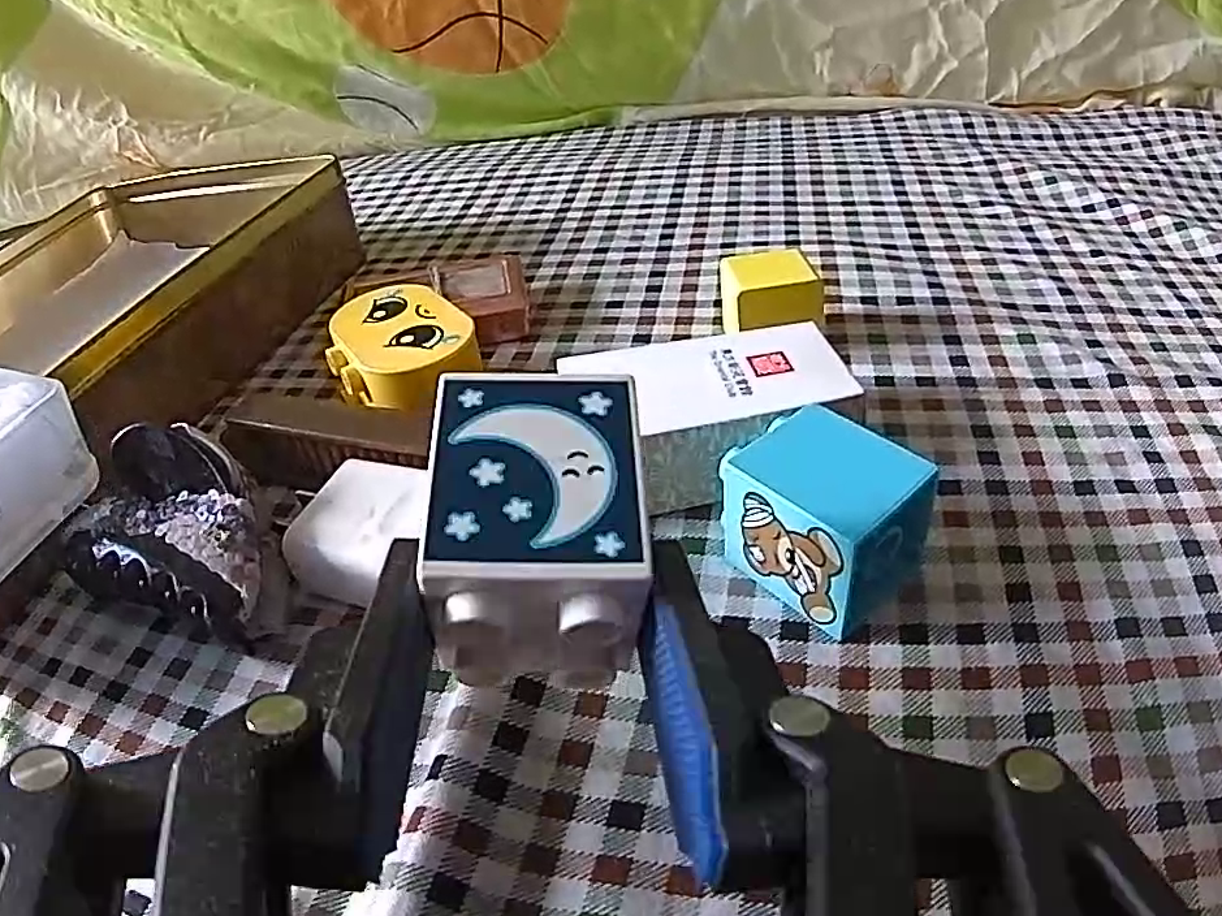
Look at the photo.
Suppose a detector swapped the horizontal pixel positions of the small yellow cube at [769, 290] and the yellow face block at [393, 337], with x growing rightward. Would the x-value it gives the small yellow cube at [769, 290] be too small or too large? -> too small
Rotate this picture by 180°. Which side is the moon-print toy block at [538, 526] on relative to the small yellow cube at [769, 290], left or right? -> right
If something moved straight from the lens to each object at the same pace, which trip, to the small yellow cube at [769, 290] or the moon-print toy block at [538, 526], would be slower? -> the small yellow cube
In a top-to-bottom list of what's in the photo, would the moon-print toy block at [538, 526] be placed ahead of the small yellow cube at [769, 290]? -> no
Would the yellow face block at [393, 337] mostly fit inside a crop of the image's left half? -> yes
